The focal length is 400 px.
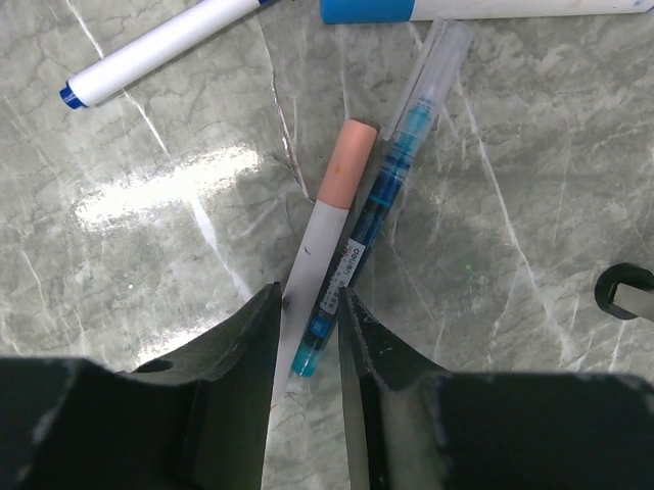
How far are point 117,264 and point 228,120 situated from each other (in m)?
0.070

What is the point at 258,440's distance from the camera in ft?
0.333

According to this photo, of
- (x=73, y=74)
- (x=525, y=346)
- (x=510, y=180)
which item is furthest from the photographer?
(x=525, y=346)

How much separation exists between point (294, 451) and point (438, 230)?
0.118 meters

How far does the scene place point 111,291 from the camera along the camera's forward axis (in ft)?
0.508

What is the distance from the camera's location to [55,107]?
13.7 cm

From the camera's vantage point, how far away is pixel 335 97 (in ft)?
0.470

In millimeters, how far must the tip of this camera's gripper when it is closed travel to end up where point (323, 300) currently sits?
9

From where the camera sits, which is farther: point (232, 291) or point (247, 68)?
point (232, 291)

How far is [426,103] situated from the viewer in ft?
0.479

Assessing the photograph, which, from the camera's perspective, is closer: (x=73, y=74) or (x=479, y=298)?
(x=73, y=74)

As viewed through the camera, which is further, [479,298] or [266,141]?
[479,298]

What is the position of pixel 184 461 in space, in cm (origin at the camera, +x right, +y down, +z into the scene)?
(-2.1, 3.2, 5.9)

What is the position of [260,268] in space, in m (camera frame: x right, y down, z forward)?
(-0.026, 0.008, 0.157)

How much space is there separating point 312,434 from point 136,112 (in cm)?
15.0

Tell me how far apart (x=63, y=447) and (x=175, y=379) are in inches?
1.26

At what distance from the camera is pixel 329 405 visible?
176mm

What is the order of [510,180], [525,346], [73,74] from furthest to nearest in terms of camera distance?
1. [525,346]
2. [510,180]
3. [73,74]

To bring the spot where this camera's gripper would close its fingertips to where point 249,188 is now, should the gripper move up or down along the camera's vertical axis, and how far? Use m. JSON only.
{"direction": "up", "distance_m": 0.040}

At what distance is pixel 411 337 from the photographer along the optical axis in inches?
6.72

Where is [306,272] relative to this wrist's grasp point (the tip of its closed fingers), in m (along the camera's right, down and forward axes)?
(-0.001, -0.009, 0.001)

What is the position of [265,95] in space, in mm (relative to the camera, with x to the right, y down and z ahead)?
(-21, -54, 141)

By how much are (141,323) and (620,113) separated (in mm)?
205

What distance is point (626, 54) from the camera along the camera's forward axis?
0.148 m

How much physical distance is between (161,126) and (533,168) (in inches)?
5.56

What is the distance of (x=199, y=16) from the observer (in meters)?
0.128

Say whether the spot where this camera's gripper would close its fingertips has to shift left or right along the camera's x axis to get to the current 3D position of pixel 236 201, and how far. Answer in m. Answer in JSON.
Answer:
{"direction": "left", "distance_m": 0.027}
